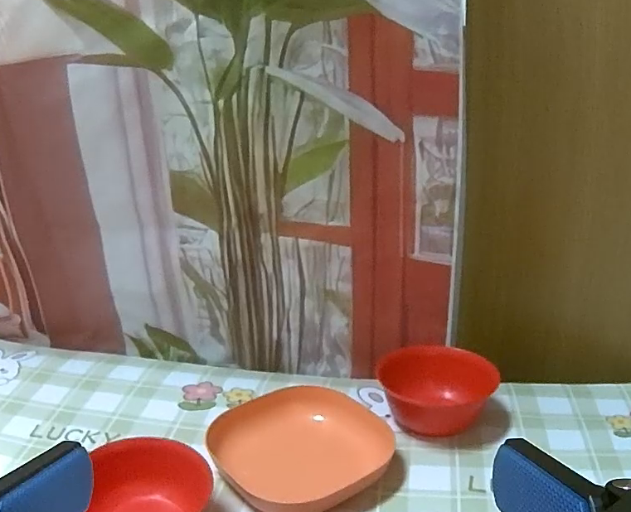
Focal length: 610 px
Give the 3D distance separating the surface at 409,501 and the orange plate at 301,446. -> 11.7 cm.
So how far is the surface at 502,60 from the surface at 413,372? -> 32.7 cm.
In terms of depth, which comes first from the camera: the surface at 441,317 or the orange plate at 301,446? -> The orange plate at 301,446.
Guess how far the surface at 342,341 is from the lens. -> 69.6 cm.
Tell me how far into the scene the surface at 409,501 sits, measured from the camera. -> 47.7 cm.
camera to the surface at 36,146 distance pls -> 63.1 cm.
